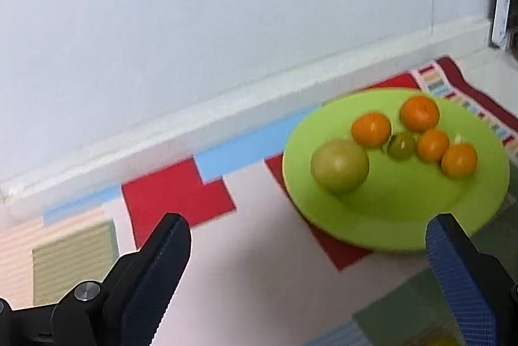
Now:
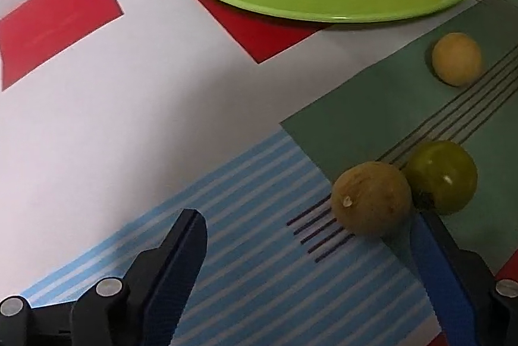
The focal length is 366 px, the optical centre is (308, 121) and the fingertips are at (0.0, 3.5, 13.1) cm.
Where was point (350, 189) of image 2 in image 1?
out of view
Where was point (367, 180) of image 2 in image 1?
out of view
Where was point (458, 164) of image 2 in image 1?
out of view
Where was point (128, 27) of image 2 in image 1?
[240, 223]
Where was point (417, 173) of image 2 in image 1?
out of view
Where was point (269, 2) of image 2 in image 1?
[347, 227]
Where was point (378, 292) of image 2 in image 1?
out of view
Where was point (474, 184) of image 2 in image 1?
out of view
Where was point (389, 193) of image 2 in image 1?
out of view
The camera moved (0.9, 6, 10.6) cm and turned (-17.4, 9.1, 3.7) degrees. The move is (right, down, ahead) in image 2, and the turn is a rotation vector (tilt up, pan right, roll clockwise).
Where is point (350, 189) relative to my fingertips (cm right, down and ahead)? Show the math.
Match in image 1: out of view, so can't triangulate
Depth ≈ 12.2 cm
Right of the camera = (x - centre x) × depth / focal length = (350 - 308) × 12.2 / 366 = 1.4 cm
Down from the camera = (y - centre y) × depth / focal length = (189 - 121) × 12.2 / 366 = 2.3 cm
Offset = (right, down, depth) - fingertips = (1.4, 2.3, 12.2) - (0.0, 3.5, 13.1) = (1.4, -1.2, -0.9) cm
Between the fingers? maybe
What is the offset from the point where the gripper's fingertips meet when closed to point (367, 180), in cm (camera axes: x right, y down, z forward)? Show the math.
Match in image 1: out of view, so can't triangulate
Depth ≈ 12.2 cm
Right of the camera = (x - centre x) × depth / focal length = (367 - 308) × 12.2 / 366 = 2.0 cm
Down from the camera = (y - centre y) × depth / focal length = (180 - 121) × 12.2 / 366 = 2.0 cm
Offset = (right, down, depth) - fingertips = (2.0, 2.0, 12.2) - (0.0, 3.5, 13.1) = (2.0, -1.5, -0.9) cm
Between the fingers? maybe
